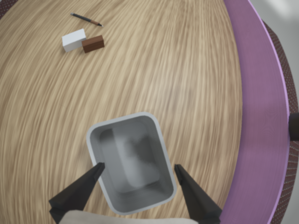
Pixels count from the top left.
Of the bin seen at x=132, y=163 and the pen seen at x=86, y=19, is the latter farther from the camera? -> Yes
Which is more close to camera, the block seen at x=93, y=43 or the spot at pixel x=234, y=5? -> The block seen at x=93, y=43
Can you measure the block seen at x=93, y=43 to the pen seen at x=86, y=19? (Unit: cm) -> 12.6 cm
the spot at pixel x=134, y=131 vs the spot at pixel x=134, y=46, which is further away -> The spot at pixel x=134, y=46
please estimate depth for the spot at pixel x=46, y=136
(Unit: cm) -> 21.1 cm
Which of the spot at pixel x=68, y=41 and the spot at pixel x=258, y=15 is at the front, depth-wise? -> The spot at pixel x=68, y=41
